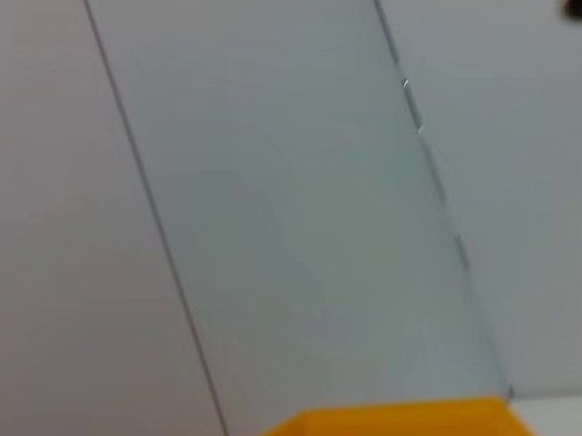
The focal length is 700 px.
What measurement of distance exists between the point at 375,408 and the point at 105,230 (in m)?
0.25

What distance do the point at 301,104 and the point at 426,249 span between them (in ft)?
0.74

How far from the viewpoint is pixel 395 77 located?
857 mm

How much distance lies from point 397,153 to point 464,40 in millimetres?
148

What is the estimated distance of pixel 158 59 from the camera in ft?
2.07

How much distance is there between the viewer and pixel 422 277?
79.2cm

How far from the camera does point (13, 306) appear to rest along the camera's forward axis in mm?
491

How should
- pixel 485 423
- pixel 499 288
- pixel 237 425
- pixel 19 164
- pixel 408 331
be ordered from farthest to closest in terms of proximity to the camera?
pixel 499 288 → pixel 408 331 → pixel 237 425 → pixel 19 164 → pixel 485 423

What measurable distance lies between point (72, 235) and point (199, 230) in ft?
0.37

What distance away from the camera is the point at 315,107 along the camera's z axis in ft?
2.46

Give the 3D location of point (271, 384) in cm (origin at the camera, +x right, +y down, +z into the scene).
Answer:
(-1.7, 14.7, 61.7)

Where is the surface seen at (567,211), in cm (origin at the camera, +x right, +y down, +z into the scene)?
(30.0, -0.7, 76.4)

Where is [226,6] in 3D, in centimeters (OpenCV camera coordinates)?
(-6.3, -20.9, 70.4)

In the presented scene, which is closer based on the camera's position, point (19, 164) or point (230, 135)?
point (19, 164)

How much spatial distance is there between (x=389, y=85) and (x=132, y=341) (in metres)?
0.46

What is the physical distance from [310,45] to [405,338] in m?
0.33

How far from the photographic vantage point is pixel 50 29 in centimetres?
56.8

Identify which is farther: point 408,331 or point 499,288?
point 499,288

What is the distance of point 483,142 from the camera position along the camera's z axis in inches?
32.15

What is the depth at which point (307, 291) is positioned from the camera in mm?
673

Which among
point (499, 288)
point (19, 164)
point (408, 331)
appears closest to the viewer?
point (19, 164)

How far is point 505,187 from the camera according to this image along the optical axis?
2.649 feet
